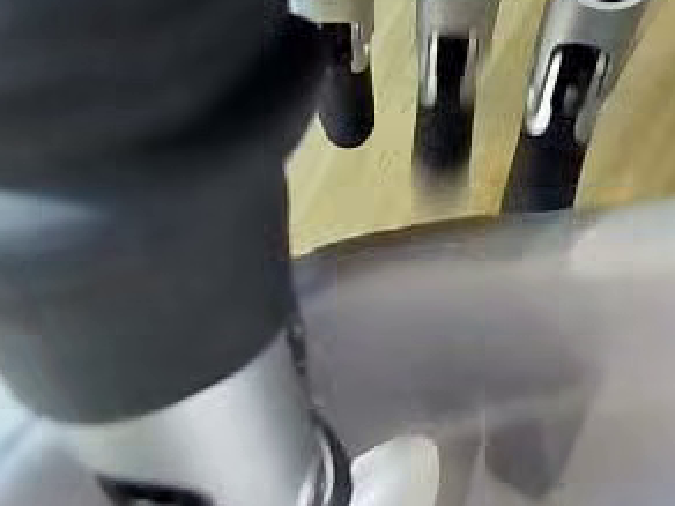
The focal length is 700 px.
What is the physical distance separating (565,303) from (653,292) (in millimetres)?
17

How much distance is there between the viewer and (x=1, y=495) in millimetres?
112

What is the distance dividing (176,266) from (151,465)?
2.4cm

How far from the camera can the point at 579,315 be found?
13.8cm

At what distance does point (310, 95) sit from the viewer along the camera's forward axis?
0.204 feet

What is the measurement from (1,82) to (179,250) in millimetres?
18

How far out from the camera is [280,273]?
70 mm

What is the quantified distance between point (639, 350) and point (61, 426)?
109 mm

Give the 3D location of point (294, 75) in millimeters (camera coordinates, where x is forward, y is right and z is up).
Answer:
(60, -4, 15)

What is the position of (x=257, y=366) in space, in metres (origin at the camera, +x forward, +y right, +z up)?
(0.072, -0.008, -0.011)

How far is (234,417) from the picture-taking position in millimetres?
73

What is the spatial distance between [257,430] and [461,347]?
7.5 centimetres

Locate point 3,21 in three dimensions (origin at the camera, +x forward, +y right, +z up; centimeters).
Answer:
(4.4, -2.1, 1.5)

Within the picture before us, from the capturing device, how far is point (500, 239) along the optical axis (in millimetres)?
142

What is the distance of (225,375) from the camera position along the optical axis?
2.75 inches

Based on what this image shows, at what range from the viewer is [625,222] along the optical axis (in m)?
0.136

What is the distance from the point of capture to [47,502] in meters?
0.107
